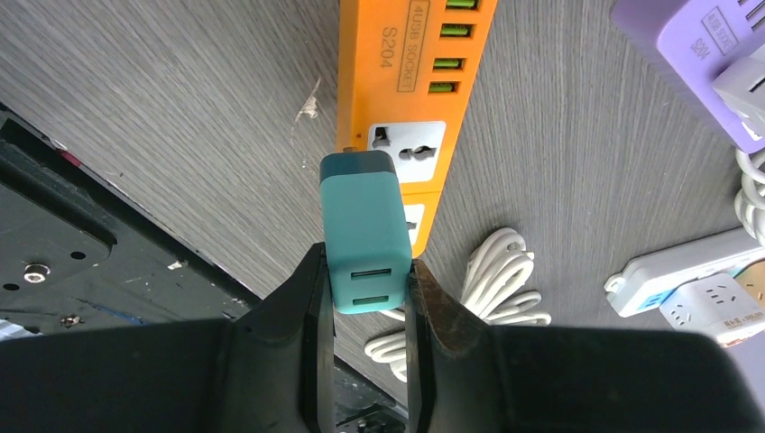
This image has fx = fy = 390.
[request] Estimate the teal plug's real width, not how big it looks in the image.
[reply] Best guess: 1.0 inches.
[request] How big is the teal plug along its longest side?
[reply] Roughly 2.1 inches at its longest.
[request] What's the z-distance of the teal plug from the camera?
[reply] Approximately 4.8 inches.
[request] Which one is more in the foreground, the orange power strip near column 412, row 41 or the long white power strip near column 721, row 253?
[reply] The orange power strip is the nearer one.
